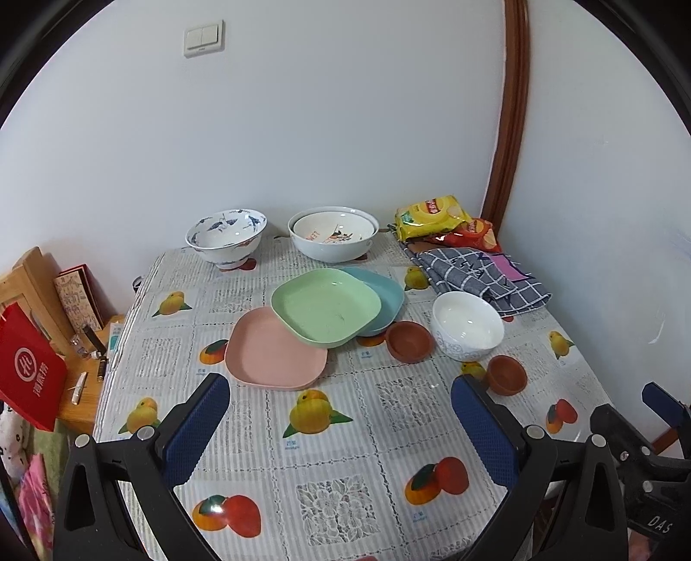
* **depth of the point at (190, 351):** 36.3 cm.
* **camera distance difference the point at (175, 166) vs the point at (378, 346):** 7.4 cm.
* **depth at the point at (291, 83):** 42.4 cm.
